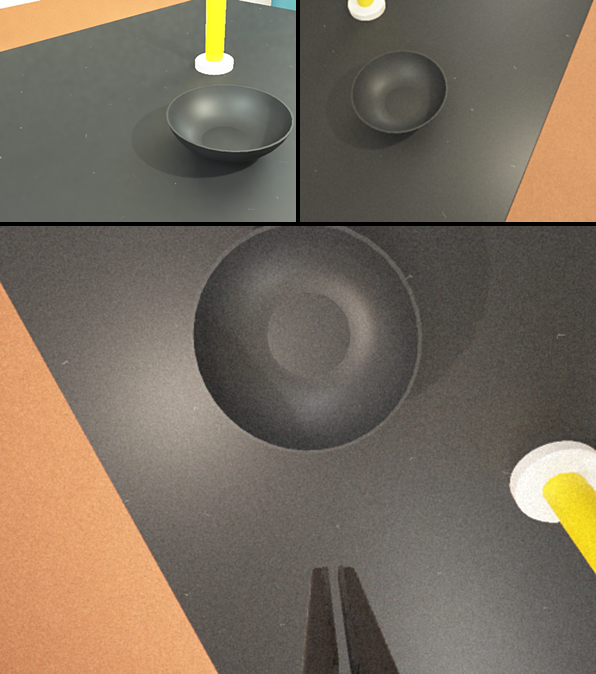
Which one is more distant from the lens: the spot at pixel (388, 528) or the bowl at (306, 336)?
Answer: The spot at pixel (388, 528).
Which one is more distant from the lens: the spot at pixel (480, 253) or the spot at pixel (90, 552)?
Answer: The spot at pixel (90, 552).
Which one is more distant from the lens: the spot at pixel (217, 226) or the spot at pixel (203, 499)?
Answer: The spot at pixel (203, 499).
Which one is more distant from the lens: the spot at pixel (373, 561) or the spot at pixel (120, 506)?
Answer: The spot at pixel (120, 506).
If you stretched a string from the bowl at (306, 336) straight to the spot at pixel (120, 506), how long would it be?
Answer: Approximately 121.3 cm.
